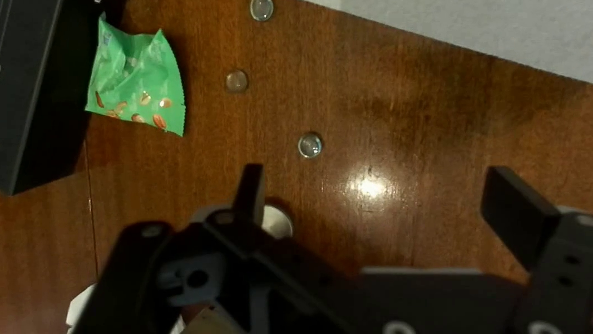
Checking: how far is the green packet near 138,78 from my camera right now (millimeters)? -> 325 millimeters
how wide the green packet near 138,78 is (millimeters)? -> 77 millimeters
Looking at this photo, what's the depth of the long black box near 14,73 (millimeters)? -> 306 millimeters
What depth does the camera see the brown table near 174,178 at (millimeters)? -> 361 millimeters
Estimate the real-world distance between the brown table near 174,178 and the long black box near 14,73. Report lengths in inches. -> 6 inches
